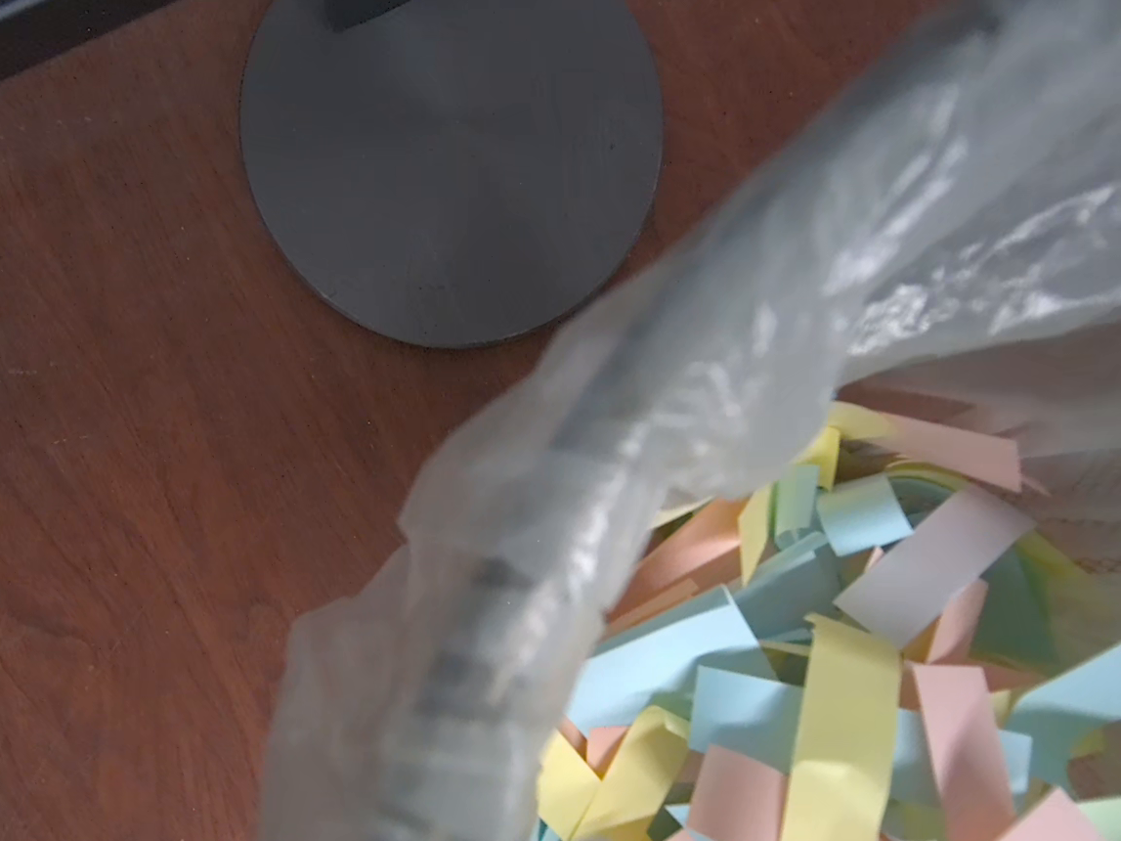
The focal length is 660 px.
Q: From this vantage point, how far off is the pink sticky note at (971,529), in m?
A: 0.176 m
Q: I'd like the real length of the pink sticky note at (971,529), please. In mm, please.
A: 50 mm
